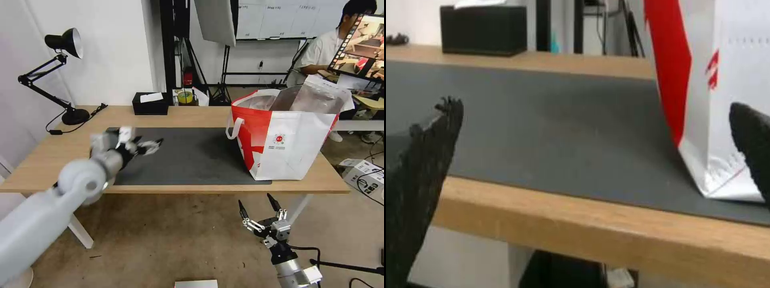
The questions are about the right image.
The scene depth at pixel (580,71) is 67.5 cm.
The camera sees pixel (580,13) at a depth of 156.8 cm.
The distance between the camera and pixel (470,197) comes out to 27.9 cm.
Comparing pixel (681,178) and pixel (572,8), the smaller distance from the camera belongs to pixel (681,178).
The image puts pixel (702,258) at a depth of 23.9 cm.
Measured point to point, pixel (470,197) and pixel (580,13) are 139.5 cm apart.
